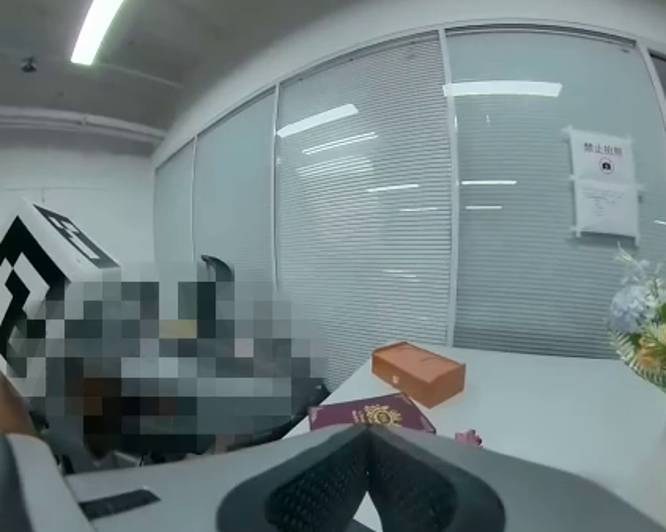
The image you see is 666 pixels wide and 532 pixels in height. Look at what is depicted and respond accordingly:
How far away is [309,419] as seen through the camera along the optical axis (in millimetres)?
404

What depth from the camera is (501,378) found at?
54.1 cm

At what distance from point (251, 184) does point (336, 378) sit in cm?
142.1

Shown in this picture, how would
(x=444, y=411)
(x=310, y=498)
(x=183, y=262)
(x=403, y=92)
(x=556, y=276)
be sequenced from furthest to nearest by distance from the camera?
1. (x=183, y=262)
2. (x=403, y=92)
3. (x=556, y=276)
4. (x=444, y=411)
5. (x=310, y=498)

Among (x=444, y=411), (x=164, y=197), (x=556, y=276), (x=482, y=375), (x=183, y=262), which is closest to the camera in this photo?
(x=444, y=411)

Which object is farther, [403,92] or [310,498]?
[403,92]

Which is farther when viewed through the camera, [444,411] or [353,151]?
[353,151]

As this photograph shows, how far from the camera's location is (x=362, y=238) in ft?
4.054

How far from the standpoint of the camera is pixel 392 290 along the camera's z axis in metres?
1.155

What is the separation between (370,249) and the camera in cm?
121.5

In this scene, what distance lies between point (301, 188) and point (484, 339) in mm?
1297

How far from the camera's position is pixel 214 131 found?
1.906 meters

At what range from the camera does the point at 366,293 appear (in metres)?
1.234

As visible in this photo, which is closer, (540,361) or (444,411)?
(444,411)

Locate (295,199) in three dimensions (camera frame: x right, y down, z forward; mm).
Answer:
(-232, -407, 1461)

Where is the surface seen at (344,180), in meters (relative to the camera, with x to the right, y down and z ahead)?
(0.052, -0.466, 1.282)

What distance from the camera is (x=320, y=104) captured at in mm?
1352

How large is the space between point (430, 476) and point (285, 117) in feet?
5.969

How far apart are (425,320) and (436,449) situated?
3.587 feet

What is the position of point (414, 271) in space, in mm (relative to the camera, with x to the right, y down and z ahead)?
(389, 21, 1091)

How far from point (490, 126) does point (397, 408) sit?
121.4 centimetres

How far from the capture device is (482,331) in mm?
929

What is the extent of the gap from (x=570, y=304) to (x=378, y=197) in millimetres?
1043
